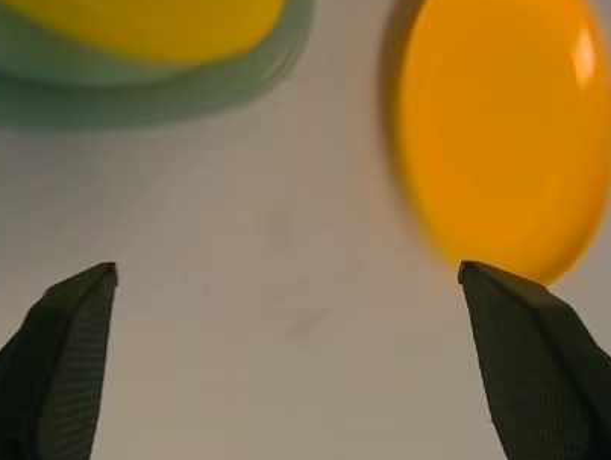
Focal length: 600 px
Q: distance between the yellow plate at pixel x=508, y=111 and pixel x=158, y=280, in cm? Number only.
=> 22.7
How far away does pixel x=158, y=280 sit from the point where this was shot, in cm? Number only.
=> 25.6
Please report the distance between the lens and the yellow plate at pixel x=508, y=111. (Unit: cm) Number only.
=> 36.0
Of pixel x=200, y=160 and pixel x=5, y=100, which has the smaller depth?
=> pixel x=5, y=100
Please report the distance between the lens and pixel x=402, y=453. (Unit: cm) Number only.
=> 33.5
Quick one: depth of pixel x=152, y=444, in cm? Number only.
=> 25.7
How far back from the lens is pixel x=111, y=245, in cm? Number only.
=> 24.4
